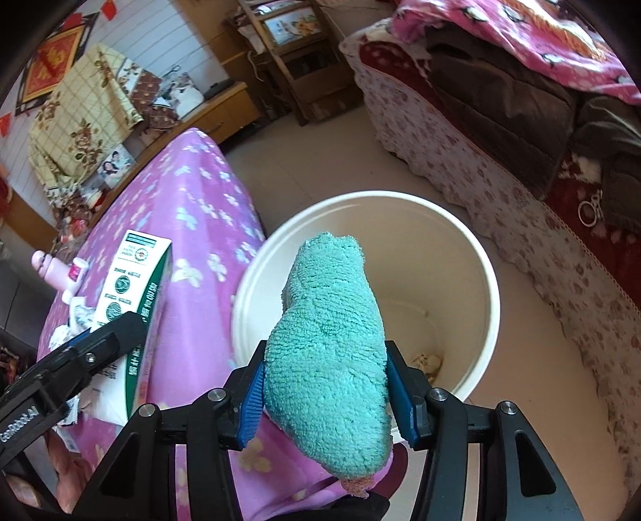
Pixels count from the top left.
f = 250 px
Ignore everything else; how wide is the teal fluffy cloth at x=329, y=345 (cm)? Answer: 4.9cm
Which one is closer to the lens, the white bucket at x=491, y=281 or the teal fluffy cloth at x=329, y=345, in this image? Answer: the teal fluffy cloth
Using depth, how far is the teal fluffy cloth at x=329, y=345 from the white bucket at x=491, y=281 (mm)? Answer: 165mm
